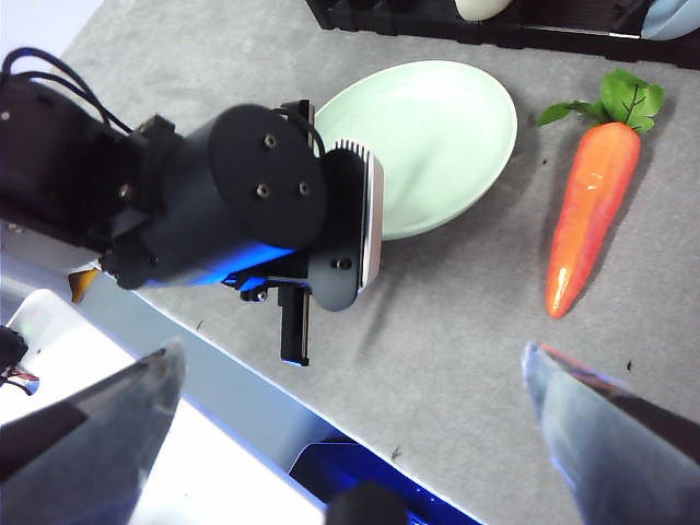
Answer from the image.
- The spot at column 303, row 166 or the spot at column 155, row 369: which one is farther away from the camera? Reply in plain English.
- Of the two, the spot at column 303, row 166 and the spot at column 155, row 369, the farther is the spot at column 303, row 166.
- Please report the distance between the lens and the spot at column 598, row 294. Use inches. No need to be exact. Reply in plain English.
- The distance between the lens and the spot at column 598, row 294 is 13in.
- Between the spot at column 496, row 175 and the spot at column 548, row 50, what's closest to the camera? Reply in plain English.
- Of the spot at column 496, row 175 and the spot at column 548, row 50, the camera is closer to the spot at column 496, row 175.
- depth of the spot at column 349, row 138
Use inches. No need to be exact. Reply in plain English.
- In camera coordinates, the spot at column 349, row 138 has a depth of 18in.
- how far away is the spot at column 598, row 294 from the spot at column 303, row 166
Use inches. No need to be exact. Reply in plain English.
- Straight-line distance, the spot at column 303, row 166 to the spot at column 598, row 294: 9in.
